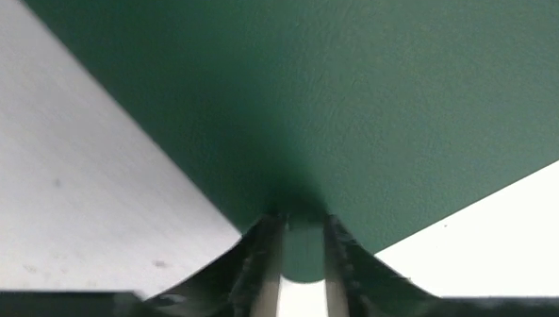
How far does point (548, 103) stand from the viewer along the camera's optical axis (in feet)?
0.45

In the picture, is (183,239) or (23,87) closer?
(23,87)

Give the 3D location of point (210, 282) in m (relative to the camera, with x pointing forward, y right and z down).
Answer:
(0.084, -0.014, 0.025)

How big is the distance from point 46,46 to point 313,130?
82 millimetres

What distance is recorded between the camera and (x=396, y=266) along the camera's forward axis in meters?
0.17

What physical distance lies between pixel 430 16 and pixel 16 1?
114 millimetres

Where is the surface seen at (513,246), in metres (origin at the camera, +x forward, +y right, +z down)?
(0.172, 0.103, 0.039)

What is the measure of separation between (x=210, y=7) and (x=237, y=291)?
0.08 metres

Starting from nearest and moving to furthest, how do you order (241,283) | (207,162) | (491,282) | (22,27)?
(241,283) < (22,27) < (207,162) < (491,282)

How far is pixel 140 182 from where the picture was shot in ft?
0.47

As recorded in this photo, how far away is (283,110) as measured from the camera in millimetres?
132

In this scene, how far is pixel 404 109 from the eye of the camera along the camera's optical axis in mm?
135

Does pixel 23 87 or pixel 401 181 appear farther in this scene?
pixel 401 181

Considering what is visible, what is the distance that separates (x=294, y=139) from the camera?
138mm

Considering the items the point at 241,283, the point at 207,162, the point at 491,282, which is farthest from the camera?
the point at 491,282

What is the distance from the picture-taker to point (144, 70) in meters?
0.12

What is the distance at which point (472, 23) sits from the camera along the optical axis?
0.397 feet

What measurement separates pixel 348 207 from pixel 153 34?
0.09 meters

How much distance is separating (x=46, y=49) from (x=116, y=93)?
0.069 feet

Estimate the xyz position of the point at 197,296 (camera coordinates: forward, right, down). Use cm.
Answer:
(7.4, -1.5, 2.5)

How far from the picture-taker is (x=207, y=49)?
0.12 metres

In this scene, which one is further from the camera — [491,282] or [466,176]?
[491,282]

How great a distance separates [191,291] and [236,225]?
78mm
